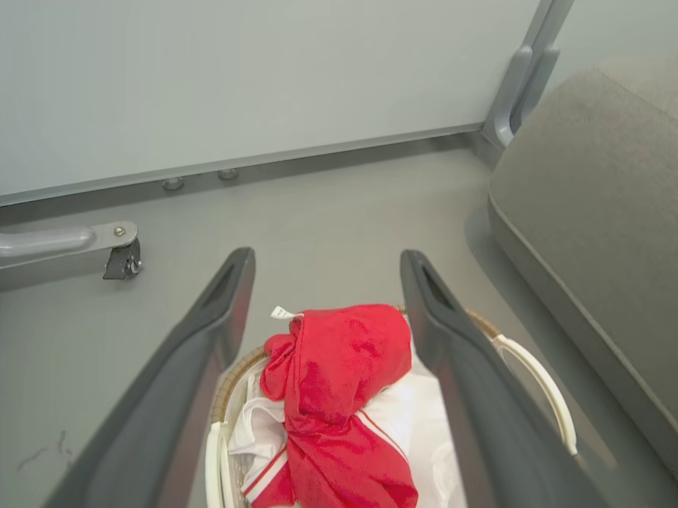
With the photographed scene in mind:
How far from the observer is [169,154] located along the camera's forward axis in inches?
22.78

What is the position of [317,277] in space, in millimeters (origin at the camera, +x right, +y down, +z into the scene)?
(-34, 37, 591)

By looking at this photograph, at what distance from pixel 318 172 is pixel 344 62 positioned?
0.23m

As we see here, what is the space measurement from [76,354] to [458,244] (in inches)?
24.67

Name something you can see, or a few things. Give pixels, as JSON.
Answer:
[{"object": "basket", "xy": [233, 370]}]

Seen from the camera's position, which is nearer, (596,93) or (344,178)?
(596,93)

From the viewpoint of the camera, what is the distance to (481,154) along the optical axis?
2.771ft

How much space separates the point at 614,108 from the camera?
398 millimetres

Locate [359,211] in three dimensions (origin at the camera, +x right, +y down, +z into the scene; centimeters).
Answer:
(4.1, -8.3, 69.6)

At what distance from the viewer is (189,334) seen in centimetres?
7.4

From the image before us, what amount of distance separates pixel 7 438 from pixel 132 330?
18.3 cm

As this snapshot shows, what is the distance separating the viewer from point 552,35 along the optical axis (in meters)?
0.68

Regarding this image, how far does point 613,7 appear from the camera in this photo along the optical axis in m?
0.68

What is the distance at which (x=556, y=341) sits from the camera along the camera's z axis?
0.57 m

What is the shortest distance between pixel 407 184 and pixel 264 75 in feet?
1.18

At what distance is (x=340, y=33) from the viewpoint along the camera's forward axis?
0.53m

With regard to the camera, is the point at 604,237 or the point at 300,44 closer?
the point at 604,237

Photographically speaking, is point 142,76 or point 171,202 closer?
point 142,76
